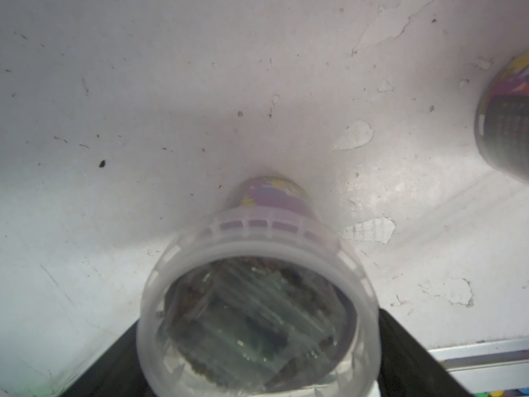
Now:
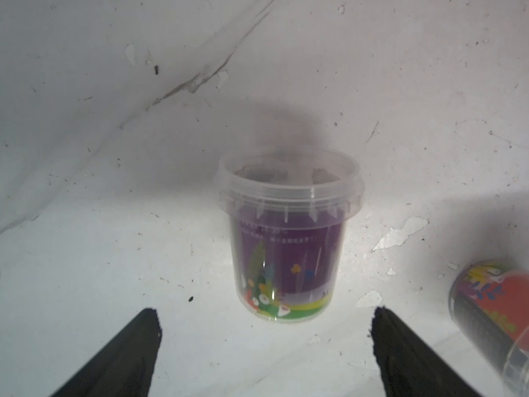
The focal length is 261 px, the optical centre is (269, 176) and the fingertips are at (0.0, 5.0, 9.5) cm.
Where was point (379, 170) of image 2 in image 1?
out of view
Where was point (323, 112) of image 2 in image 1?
out of view
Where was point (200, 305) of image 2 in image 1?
[116, 172]
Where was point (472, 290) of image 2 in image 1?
[517, 80]
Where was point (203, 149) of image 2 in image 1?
out of view
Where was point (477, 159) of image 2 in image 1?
out of view
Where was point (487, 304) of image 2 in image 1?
out of view
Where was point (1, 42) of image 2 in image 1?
out of view
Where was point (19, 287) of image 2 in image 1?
out of view
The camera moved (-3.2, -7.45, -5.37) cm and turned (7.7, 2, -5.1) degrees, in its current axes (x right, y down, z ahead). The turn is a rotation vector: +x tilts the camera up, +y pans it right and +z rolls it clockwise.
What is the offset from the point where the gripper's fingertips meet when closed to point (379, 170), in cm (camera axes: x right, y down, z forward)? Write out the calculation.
Match in image 1: out of view, so can't triangulate
Estimated depth: about 15.8 cm
Right of the camera = (x - centre x) * depth / focal length = (379 - 269) * 15.8 / 261 = 6.7 cm
Down from the camera = (y - centre y) * depth / focal length = (170 - 176) * 15.8 / 261 = -0.4 cm
Offset = (right, down, depth) - fingertips = (6.7, -0.4, 15.8) - (0.0, 5.0, 9.5) = (6.7, -5.4, 6.3) cm
Between the fingers? no
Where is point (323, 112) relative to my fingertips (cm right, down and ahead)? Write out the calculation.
Match in image 1: out of view, so can't triangulate
Estimated depth: about 15.4 cm
Right of the camera: about 3.2 cm
Down from the camera: about -3.5 cm
Offset = (right, down, depth) - fingertips = (3.2, -3.5, 15.4) - (0.0, 5.0, 9.5) = (3.2, -8.5, 5.9) cm
Between the fingers? no
